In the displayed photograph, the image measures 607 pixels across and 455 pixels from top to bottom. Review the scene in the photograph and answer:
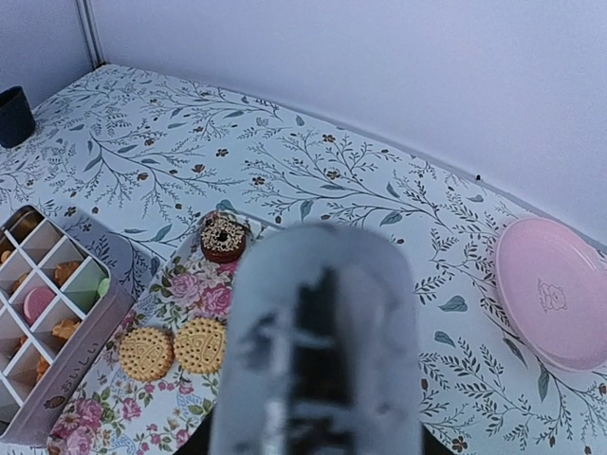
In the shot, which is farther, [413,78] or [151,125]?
[151,125]

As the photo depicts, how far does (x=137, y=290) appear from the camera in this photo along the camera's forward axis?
0.904 feet

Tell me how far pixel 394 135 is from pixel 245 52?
0.27m

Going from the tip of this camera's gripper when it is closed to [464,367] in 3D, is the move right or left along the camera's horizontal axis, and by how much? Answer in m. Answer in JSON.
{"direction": "right", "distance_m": 0.142}

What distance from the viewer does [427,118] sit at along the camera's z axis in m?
0.41

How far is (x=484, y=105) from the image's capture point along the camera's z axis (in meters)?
0.36

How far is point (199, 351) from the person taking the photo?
0.765 ft

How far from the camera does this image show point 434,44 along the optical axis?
33.5 cm

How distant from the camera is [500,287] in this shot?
0.881 ft

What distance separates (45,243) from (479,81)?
0.53 m

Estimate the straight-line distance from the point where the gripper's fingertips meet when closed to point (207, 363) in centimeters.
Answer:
16.1

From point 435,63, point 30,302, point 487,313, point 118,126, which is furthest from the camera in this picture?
point 118,126

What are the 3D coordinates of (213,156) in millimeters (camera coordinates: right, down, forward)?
(-116, -89, 399)

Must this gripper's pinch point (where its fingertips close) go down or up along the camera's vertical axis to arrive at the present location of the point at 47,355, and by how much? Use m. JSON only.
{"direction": "down", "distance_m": 0.046}

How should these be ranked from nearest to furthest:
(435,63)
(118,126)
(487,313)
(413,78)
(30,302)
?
(30,302) < (487,313) < (435,63) < (413,78) < (118,126)

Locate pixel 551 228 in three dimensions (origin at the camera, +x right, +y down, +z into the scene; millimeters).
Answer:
(313, 4, 327)

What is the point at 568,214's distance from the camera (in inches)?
15.01

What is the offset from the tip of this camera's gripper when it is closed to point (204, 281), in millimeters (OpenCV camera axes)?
(-94, -1, 192)

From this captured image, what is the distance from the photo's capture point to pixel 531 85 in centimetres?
30.3

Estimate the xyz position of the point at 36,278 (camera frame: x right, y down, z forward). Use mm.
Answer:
(-243, 48, 221)

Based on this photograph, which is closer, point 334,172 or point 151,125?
point 334,172

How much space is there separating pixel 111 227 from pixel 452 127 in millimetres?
452

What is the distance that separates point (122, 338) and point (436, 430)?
27.3 cm

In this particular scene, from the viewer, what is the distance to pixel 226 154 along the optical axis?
1.319ft

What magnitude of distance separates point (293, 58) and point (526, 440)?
0.55 metres

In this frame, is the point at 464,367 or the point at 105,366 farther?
the point at 464,367

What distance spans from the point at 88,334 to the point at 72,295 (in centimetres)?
4.5
